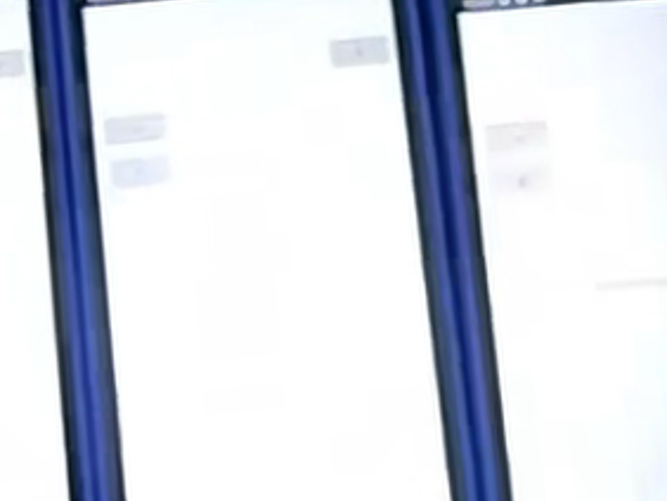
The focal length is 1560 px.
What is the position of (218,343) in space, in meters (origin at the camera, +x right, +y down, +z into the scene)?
(-0.025, 0.020, 0.340)

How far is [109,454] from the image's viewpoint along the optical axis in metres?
0.332

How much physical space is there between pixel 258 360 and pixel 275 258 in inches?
0.88

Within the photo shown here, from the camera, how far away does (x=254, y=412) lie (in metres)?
0.339

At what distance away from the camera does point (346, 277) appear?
13.52 inches

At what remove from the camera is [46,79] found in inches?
13.40

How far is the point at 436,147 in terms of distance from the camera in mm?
345

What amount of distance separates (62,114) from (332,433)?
91 mm

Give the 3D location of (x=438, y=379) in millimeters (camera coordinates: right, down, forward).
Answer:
(22, 27, 341)

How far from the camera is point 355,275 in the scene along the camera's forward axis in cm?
34.4

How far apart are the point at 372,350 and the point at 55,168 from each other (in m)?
0.080

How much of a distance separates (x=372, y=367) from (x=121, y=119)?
0.252 ft

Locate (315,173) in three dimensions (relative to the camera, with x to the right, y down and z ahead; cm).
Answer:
(-0.4, -1.7, 34.5)

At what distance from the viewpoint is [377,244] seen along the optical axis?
34.4 cm

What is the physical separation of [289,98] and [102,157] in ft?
0.143

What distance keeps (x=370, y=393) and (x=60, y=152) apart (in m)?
0.085

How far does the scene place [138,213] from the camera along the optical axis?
339mm

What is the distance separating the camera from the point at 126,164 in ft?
1.113
